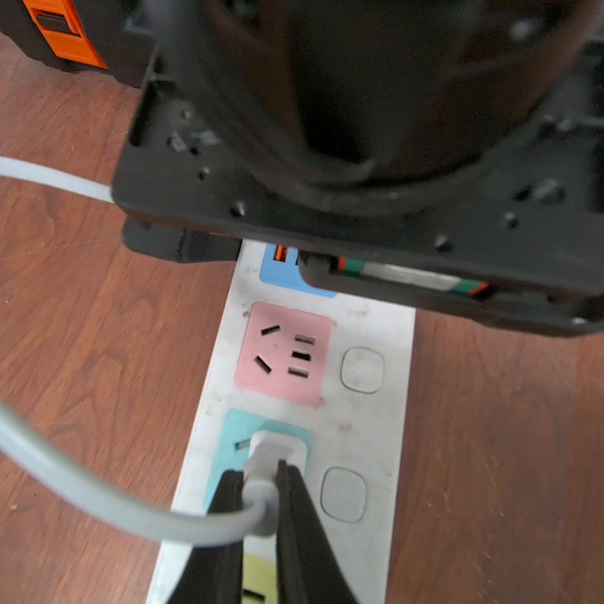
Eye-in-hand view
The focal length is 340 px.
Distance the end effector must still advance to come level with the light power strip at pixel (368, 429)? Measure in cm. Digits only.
3.0
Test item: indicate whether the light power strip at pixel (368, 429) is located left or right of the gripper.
right
